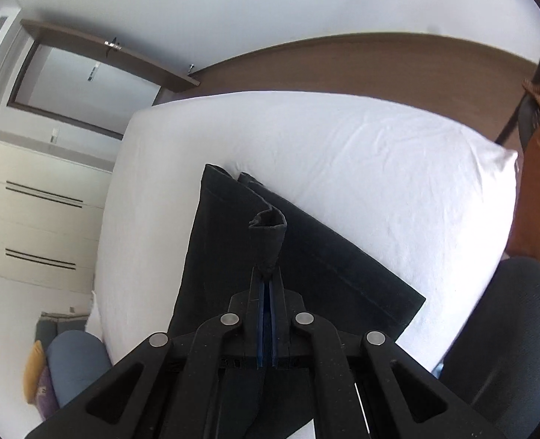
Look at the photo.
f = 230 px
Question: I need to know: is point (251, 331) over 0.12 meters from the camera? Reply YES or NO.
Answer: NO

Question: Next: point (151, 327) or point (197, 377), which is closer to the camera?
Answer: Point (197, 377)

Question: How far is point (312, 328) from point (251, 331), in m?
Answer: ~0.022 meters

